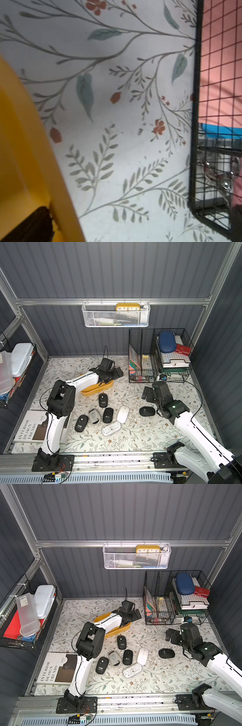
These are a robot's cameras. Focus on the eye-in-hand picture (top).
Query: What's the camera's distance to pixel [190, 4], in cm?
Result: Approximately 18.1 centimetres.
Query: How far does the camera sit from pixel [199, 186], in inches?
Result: Somewhere near 7.0 inches.
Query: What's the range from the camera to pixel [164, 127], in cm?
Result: The camera is 16.4 centimetres from pixel [164, 127].
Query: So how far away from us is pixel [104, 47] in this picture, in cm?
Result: That's 14.2 centimetres.
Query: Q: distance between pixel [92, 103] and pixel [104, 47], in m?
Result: approx 0.042 metres
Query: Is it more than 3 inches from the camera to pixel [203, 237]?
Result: yes
